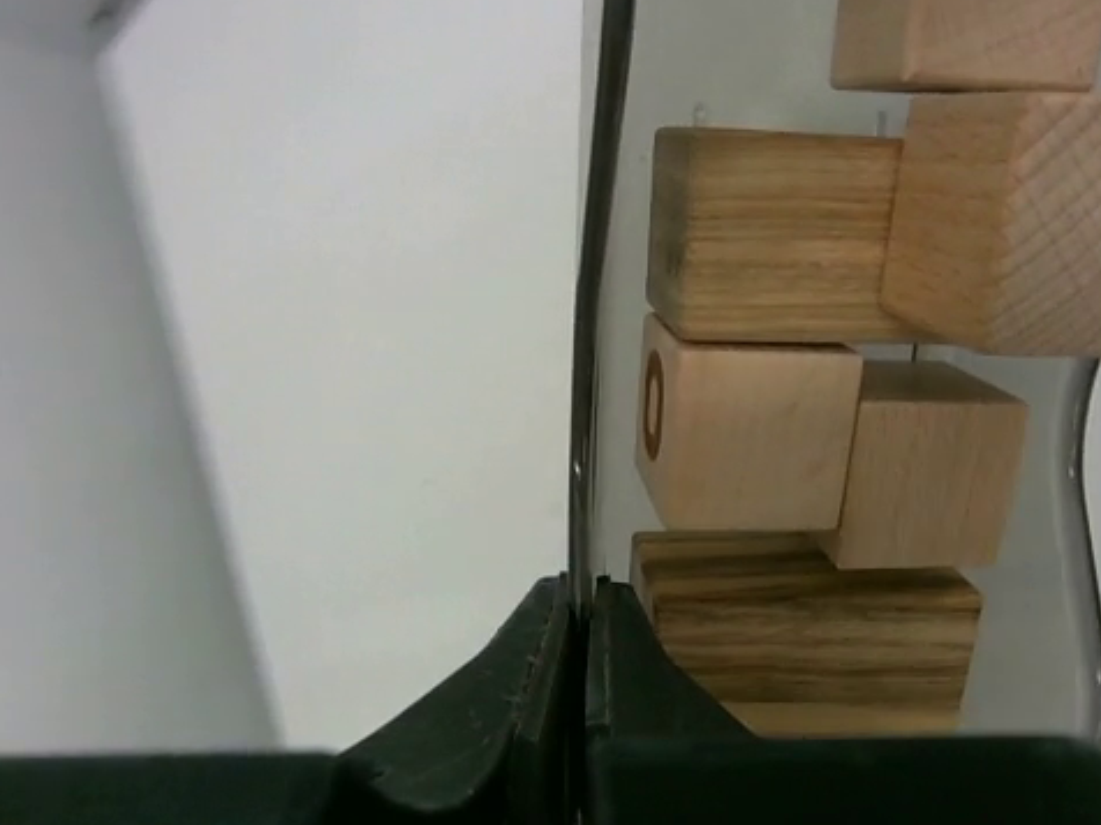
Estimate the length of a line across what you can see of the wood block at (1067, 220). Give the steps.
True span ≈ 2.9 cm
Edge pixels: (1060, 354), (1075, 98)
Span in the image = sqrt((1075 - 1060)^2 + (354 - 98)^2) = 256 px
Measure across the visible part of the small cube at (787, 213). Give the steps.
True span ≈ 2.7 cm
Edge pixels: (785, 340), (789, 134)
Span in the image = sqrt((789 - 785)^2 + (340 - 134)^2) = 206 px
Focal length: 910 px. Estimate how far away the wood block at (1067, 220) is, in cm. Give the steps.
Distance from the camera = focal length * true span / span in the image = 910 * 2.9 / 256 = 10.3 cm
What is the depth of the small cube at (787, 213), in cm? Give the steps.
Distance from the camera = focal length * true span / span in the image = 910 * 2.7 / 206 = 11.9 cm
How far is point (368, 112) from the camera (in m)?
0.383
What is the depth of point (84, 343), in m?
0.542
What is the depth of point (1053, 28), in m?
0.108
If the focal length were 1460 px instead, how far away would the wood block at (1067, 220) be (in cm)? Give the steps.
Distance from the camera = focal length * true span / span in the image = 1460 * 2.9 / 256 = 16.5 cm
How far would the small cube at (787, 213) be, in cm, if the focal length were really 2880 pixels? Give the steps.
Distance from the camera = focal length * true span / span in the image = 2880 * 2.7 / 206 = 37.7 cm
